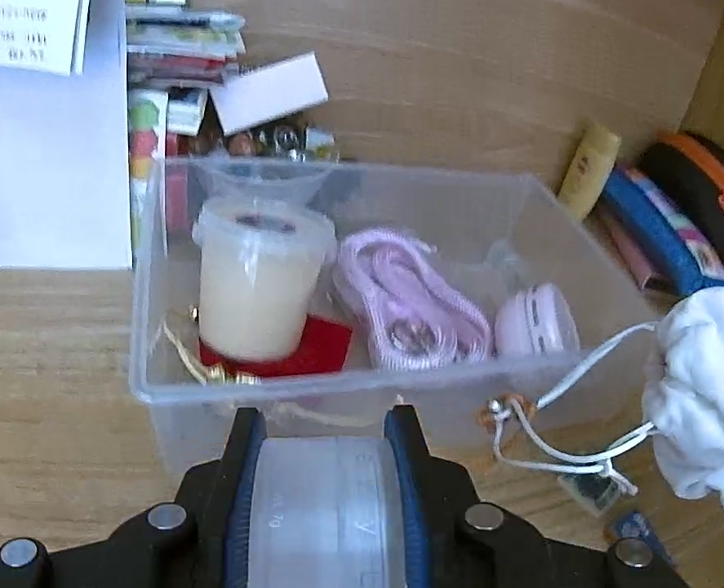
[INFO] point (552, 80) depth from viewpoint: 41.7 cm
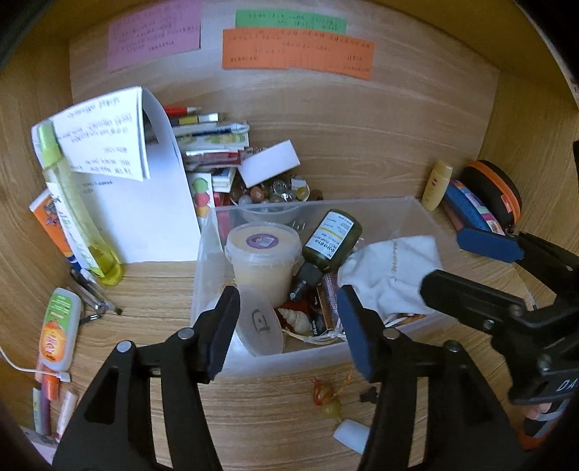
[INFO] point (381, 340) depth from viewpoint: 7.1 cm
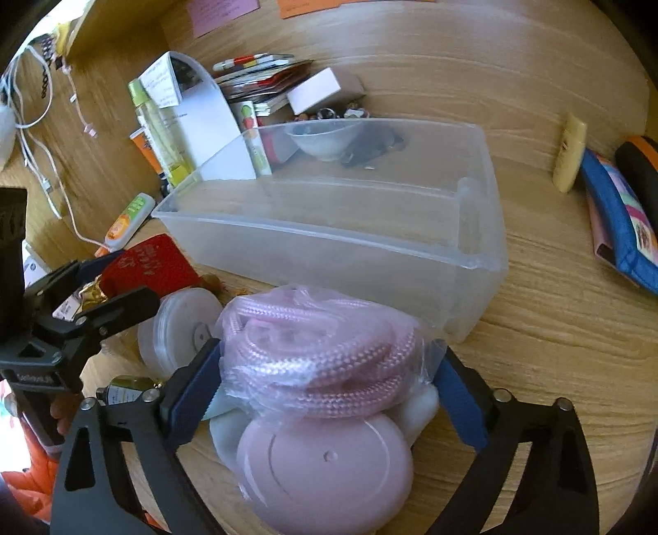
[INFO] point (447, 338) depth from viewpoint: 14.6 cm
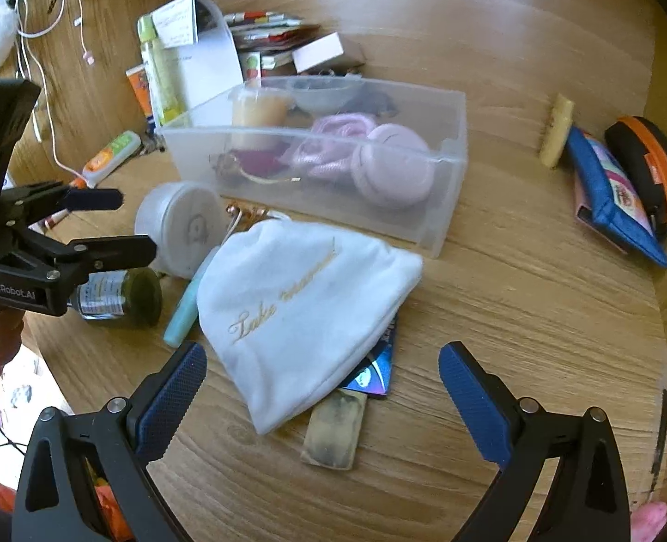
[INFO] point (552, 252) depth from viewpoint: 19.3 cm
